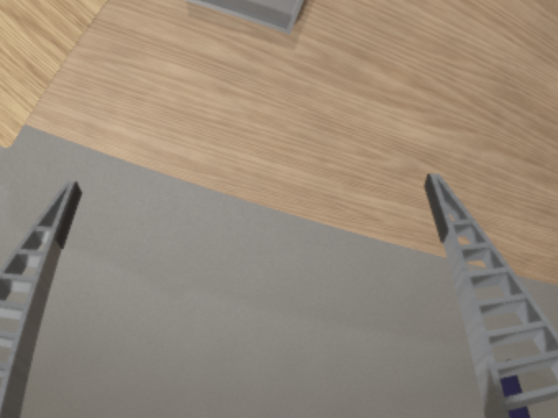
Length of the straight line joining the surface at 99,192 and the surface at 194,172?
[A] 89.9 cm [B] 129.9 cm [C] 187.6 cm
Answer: B
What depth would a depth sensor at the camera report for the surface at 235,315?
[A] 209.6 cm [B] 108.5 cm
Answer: A
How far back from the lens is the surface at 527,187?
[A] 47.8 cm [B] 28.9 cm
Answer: A
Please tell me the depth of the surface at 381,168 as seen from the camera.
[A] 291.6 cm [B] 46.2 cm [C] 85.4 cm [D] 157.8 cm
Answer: B
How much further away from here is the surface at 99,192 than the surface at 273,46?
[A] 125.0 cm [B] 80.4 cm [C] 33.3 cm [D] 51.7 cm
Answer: A
